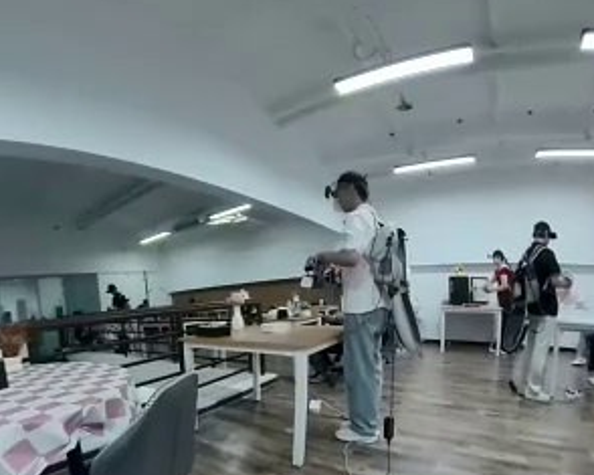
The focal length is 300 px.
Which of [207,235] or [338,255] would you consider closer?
[338,255]

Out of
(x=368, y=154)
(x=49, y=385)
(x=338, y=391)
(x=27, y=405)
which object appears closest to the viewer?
(x=27, y=405)

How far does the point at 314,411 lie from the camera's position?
8.051 ft

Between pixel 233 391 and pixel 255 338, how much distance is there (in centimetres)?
122.4

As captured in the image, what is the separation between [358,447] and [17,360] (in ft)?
6.97

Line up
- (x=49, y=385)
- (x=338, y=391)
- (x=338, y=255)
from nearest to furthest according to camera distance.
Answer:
(x=49, y=385)
(x=338, y=255)
(x=338, y=391)

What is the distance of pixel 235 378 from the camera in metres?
3.02

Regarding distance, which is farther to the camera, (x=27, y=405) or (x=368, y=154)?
(x=368, y=154)

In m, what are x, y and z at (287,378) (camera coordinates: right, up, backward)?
(-0.025, -1.627, -3.459)

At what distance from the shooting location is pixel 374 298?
83.09 inches

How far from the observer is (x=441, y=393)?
302.4 centimetres

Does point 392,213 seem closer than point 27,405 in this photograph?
No

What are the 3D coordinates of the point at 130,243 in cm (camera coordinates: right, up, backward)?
(-343.7, 4.9, -598.6)

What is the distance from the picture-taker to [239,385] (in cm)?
289.3

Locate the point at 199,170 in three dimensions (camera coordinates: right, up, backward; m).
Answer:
(-0.880, 0.669, -2.953)

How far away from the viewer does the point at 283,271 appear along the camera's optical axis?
651.6 centimetres

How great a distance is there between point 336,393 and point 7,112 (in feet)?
11.84

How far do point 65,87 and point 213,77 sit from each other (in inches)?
76.79

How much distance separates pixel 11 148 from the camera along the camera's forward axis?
1.44 m

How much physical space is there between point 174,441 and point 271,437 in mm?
1537

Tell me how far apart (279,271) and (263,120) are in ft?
10.13

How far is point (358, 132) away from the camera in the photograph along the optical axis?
5293 millimetres

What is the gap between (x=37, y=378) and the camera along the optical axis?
0.80m
